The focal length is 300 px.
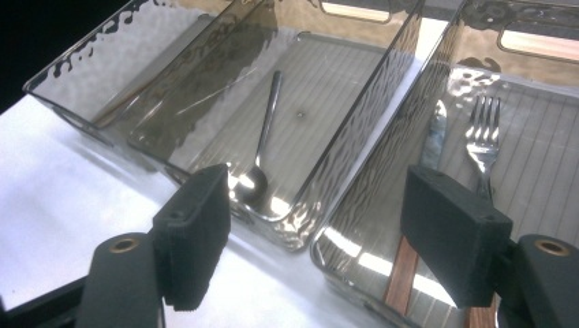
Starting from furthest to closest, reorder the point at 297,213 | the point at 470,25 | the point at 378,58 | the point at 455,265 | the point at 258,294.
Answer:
1. the point at 378,58
2. the point at 470,25
3. the point at 258,294
4. the point at 297,213
5. the point at 455,265

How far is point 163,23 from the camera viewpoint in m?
0.42

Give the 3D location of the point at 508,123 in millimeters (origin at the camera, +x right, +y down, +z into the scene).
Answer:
(196, -36, 263)

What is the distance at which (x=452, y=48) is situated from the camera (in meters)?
0.27

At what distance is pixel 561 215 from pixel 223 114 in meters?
0.31

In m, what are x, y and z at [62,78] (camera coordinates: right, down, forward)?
(-0.261, -0.098, 0.339)

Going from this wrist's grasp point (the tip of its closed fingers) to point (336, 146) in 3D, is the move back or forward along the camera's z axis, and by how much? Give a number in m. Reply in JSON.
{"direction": "forward", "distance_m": 0.092}

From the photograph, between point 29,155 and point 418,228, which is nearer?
point 418,228

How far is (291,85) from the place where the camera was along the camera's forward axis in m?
0.34

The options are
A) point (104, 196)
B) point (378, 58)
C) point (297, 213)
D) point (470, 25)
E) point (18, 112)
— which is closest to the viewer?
point (297, 213)

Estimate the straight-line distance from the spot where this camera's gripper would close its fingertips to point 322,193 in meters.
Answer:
0.11

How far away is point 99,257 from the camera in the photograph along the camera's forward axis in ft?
0.20

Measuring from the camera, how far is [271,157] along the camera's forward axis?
0.29 metres

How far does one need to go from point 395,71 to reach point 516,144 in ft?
0.39

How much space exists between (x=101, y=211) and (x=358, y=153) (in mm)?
262

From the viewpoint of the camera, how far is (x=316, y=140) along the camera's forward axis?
293mm

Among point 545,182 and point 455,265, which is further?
point 545,182

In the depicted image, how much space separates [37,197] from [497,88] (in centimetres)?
49.6

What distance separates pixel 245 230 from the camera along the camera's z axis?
0.26 meters

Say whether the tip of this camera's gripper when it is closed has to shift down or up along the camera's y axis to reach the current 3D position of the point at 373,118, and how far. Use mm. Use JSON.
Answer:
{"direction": "up", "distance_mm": 48}

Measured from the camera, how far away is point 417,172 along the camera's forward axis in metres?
0.09

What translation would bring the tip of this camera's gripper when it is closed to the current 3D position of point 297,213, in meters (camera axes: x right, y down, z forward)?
(-0.004, 0.025, 0.074)

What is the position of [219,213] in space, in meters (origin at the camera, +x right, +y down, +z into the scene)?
(-0.020, 0.014, 0.086)

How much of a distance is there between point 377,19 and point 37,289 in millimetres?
429

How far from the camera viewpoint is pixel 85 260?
27.4 cm

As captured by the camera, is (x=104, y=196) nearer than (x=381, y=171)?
No

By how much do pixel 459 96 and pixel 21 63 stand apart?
635mm
